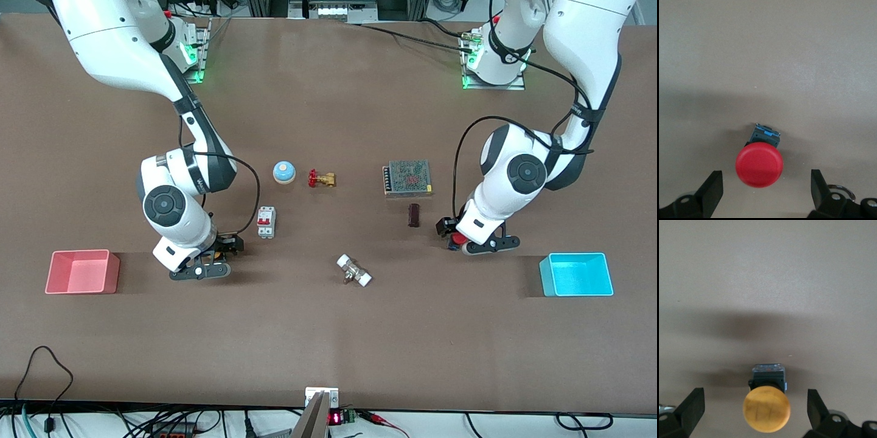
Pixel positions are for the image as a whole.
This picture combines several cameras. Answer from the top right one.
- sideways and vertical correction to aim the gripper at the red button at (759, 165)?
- 0.007 m left; 0.012 m up
